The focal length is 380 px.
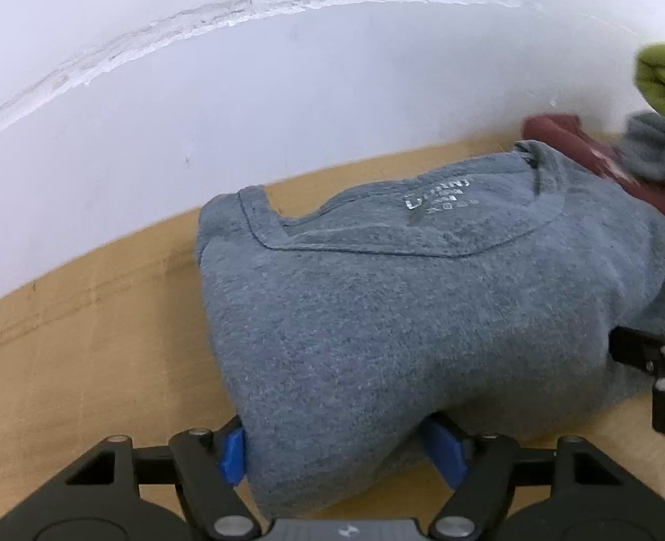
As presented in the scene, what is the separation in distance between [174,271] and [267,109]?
14.7 cm

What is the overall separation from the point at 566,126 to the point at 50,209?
0.449 metres

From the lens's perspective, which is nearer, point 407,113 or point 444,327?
point 444,327

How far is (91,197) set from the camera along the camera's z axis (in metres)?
0.269

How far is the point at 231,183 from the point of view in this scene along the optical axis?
0.313 m

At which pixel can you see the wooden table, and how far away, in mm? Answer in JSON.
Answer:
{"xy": [74, 344], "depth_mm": 219}

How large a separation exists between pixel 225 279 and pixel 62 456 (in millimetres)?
151

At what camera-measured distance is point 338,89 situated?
296 mm

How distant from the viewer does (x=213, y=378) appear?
0.187 meters

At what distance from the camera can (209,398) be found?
17.9 cm

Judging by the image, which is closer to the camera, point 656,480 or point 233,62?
point 656,480

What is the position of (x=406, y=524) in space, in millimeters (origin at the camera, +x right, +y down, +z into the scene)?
(13, 45, 56)

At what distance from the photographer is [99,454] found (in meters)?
0.075

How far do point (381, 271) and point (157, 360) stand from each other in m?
0.145

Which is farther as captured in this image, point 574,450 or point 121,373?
point 121,373

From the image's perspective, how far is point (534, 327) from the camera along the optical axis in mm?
117

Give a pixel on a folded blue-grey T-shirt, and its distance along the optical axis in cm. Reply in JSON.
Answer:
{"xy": [403, 294], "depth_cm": 12.9}

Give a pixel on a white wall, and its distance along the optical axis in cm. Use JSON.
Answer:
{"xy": [251, 91], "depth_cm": 27.3}

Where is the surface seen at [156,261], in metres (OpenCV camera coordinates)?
(-0.134, -0.010, 0.267)

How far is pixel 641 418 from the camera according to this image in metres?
0.135
